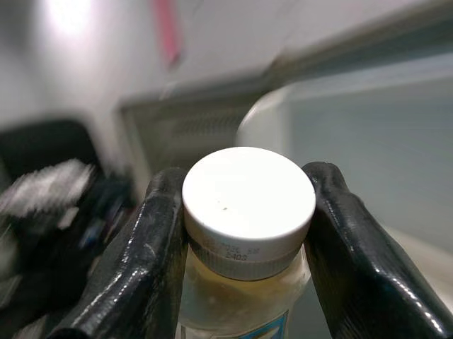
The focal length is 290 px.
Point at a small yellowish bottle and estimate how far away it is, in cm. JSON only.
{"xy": [249, 198], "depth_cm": 7.4}
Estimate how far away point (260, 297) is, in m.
0.083
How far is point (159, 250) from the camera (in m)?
0.059
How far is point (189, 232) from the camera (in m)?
0.074
